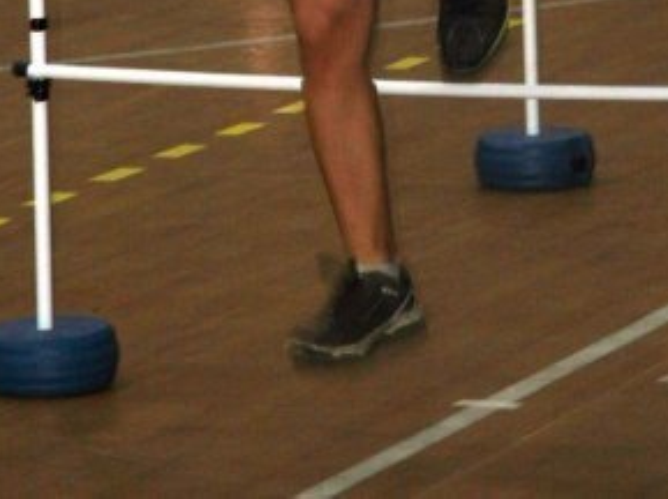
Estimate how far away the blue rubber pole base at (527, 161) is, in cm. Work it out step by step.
Edges: (473, 161), (596, 158)
Physical size ≈ 28.3 cm
Size in the image = sqrt((596 - 473)^2 + (161 - 158)^2) = 123 px
Focal length ≈ 4780 px
Depth = focal length * physical size / size in the image = 4780 * 28.3 / 123 = 1099.8 cm
